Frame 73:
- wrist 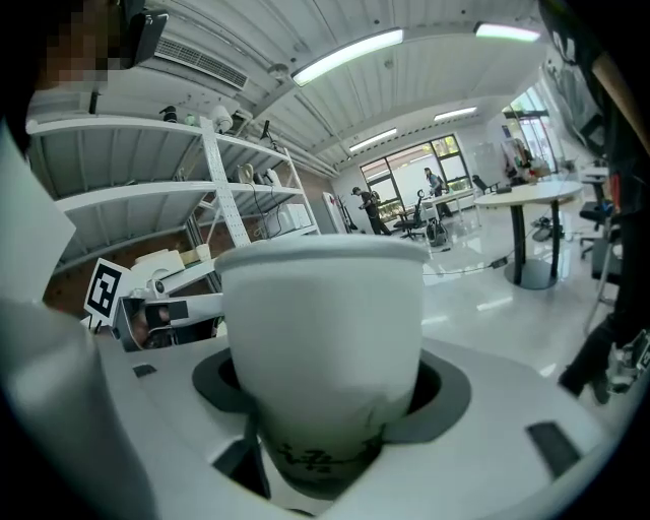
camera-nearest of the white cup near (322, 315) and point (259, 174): The white cup near (322, 315)
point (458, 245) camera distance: 1.90 m
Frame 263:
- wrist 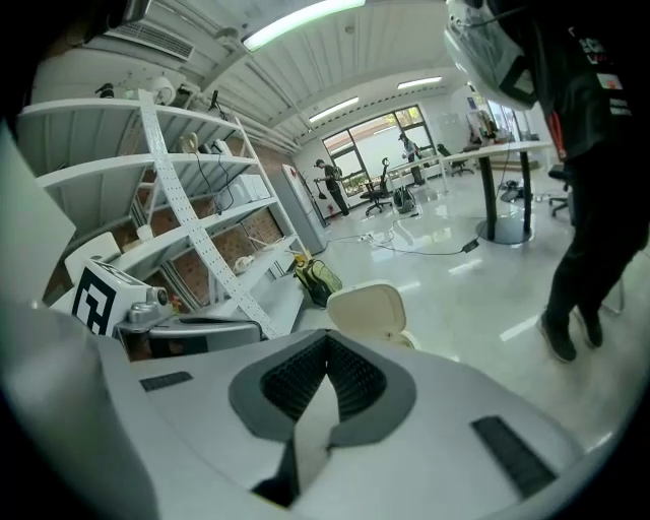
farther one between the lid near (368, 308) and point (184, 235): Point (184, 235)
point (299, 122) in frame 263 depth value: 3.00 m
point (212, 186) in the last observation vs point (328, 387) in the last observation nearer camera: Point (328, 387) in the last observation
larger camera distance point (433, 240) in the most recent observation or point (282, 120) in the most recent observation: Point (282, 120) in the most recent observation
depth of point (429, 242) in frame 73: 2.33 m
